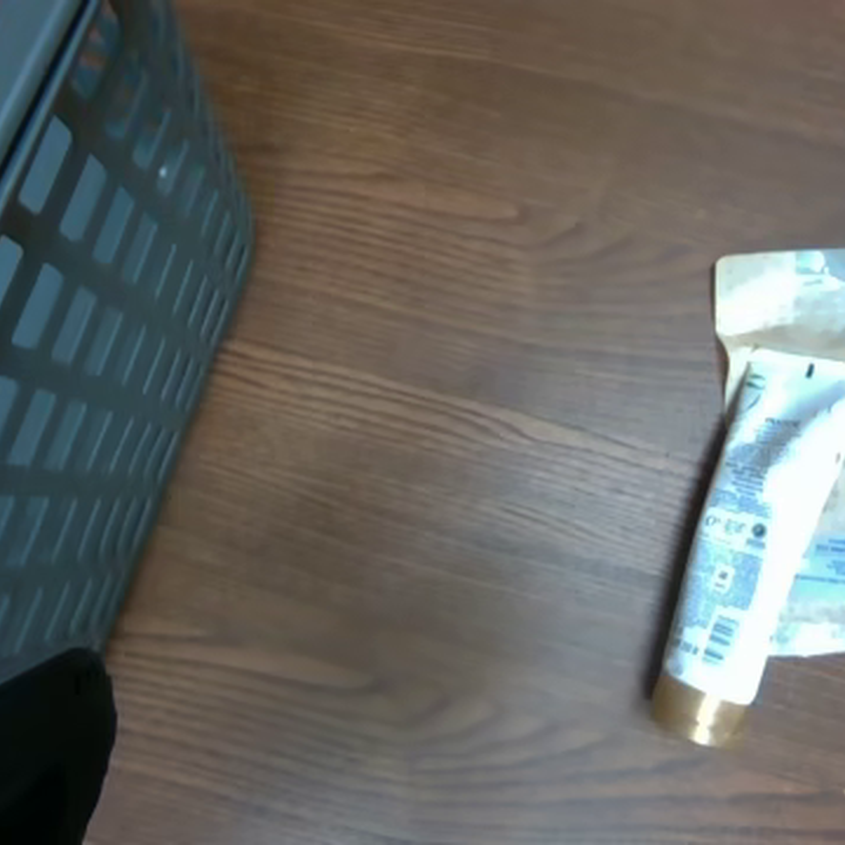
If the camera pans left, will the tube drift toward the middle of the frame? no
Hit the tube from its right side, as seen in the image: would it move toward the picture's middle? yes
To look directly at the grey plastic lattice basket at (1, 207), should a person sharing the camera's viewpoint turn right or left? left
